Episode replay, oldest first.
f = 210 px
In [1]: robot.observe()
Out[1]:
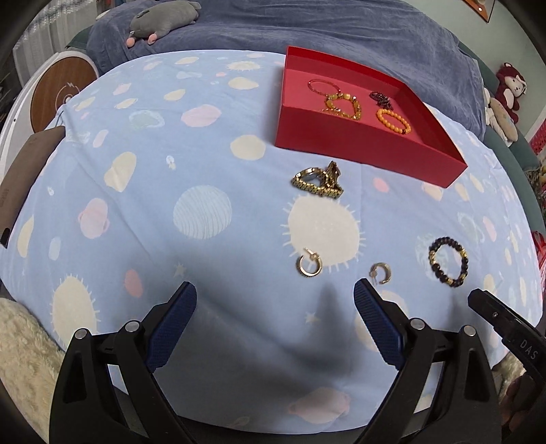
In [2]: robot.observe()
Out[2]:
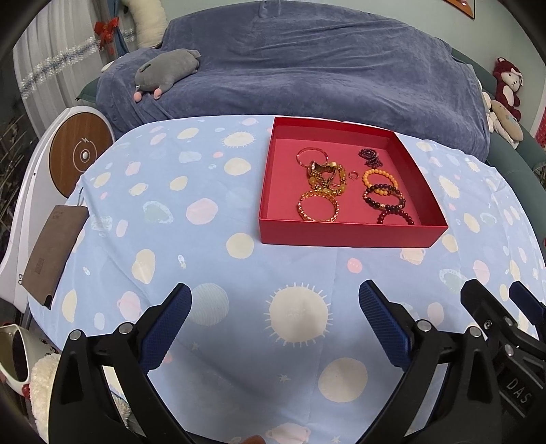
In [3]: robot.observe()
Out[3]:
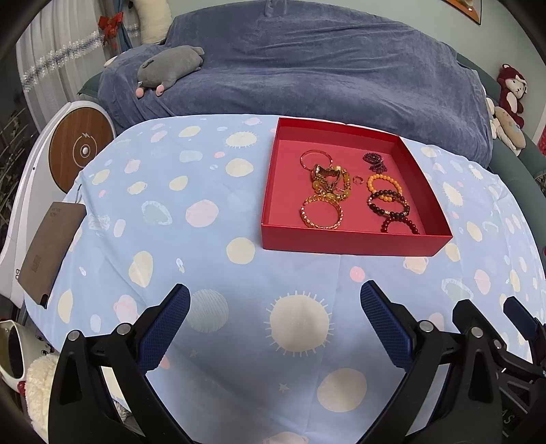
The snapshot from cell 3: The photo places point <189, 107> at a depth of 80.2 centimetres.
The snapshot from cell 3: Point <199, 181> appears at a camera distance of 31.3 centimetres.
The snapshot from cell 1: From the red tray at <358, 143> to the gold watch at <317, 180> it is 5.8 centimetres.
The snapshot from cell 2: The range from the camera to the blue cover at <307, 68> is 90.0 centimetres.
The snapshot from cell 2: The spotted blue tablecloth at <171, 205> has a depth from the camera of 29.1 centimetres.
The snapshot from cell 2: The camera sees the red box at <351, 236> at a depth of 22.4 centimetres.
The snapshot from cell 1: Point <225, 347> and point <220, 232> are 7.9 centimetres apart.
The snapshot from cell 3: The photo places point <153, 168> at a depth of 33.9 centimetres.
